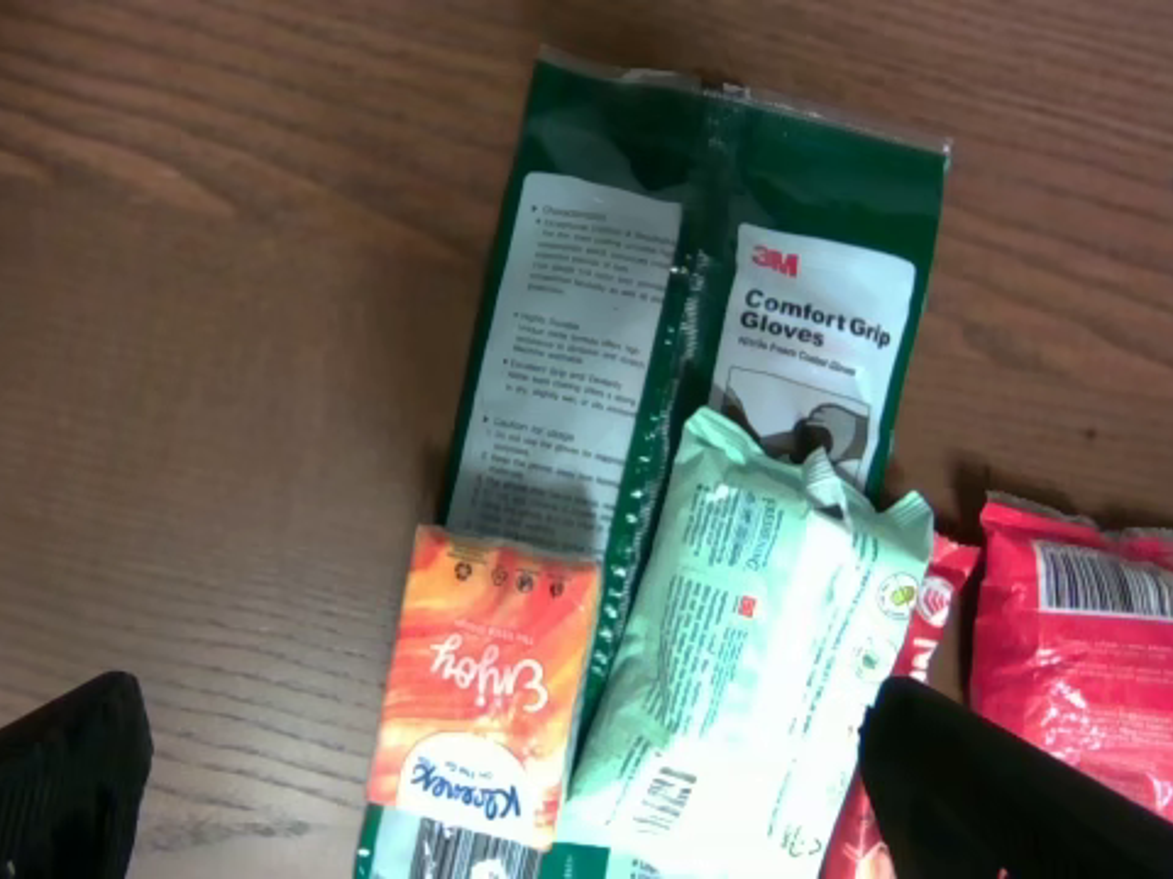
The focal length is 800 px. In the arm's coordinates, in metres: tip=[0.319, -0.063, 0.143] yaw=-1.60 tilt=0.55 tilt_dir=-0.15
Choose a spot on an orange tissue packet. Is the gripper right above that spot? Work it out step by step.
Orange tissue packet: pixel (485, 680)
Spot straight below the gripper: (465, 610)
Gap right in the picture ≈ 0.005 m
Gap up in the picture ≈ -0.018 m
Picture right, in the arm's axes = (cos(yaw), sin(yaw)) = (cos(-1.60), sin(-1.60)) = (-0.029, -1.000)
Picture up, in the arm's axes = (-sin(yaw), cos(yaw)) = (1.000, -0.029)
Move = gap right · picture right + gap up · picture up = 0.005 · (-0.029, -1.000) + (-0.018) · (1.000, -0.029) = (-0.018, -0.004) m
New position = tip + move = (0.319, -0.063) + (-0.018, -0.004) = (0.301, -0.067) m
Distance to move = √((-0.018)² + (-0.004)²) = 0.018 m
Lined up (within 0.02 m)? 0.018 < 0.02, so yes
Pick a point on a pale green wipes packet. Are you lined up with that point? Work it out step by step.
Pale green wipes packet: pixel (783, 572)
Spot straight below the gripper: (465, 610)
Gap right in the picture ≈ 0.086 m
Gap up in the picture ≈ 0.010 m
Picture right, in the arm's axes = (cos(yaw), sin(yaw)) = (cos(-1.60), sin(-1.60)) = (-0.029, -1.000)
Picture up, in the arm's axes = (-sin(yaw), cos(yaw)) = (1.000, -0.029)
Move = gap right · picture right + gap up · picture up = 0.086 · (-0.029, -1.000) + 0.010 · (1.000, -0.029) = (0.008, -0.086) m
New position = tip + move = (0.319, -0.063) + (0.008, -0.086) = (0.327, -0.149) m
Distance to move = √(0.008² + (-0.086)²) = 0.086 m
Lined up (within 0.02 m)? 0.086 ≥ 0.02, so no
